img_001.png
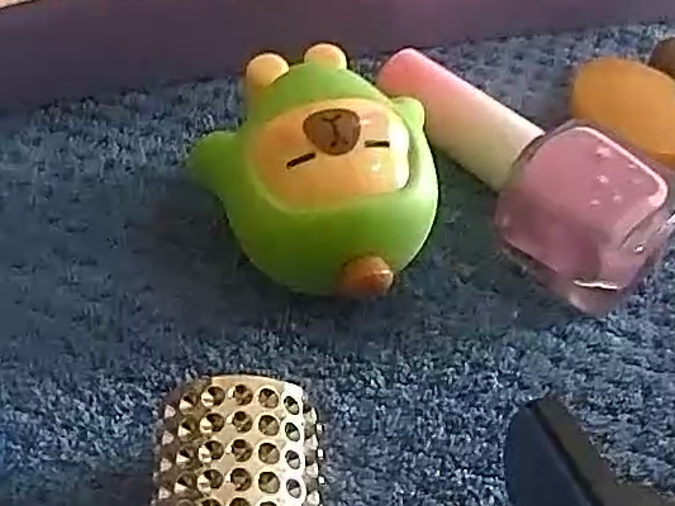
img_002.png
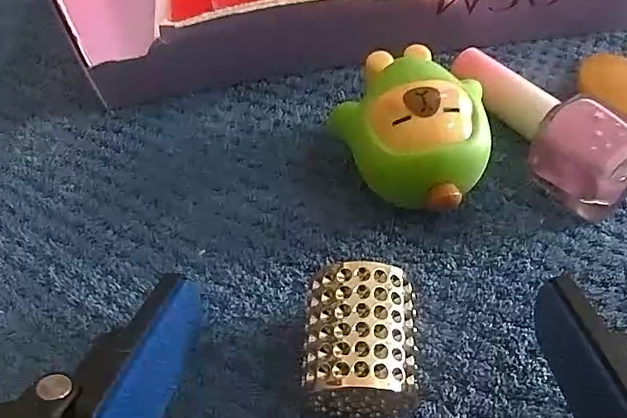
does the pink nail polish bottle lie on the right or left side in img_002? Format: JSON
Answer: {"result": "right"}
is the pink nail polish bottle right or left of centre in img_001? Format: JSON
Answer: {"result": "right"}
